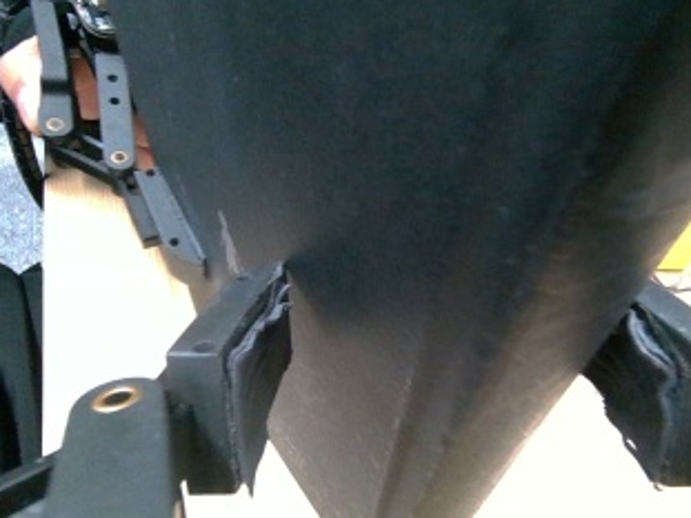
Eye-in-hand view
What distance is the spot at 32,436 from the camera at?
0.253m.
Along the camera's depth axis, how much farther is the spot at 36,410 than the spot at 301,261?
0.168m.
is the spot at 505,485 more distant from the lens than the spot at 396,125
Yes.
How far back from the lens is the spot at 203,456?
0.070m.
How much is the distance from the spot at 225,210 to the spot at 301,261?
0.060m.
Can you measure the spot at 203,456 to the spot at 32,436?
0.234m.
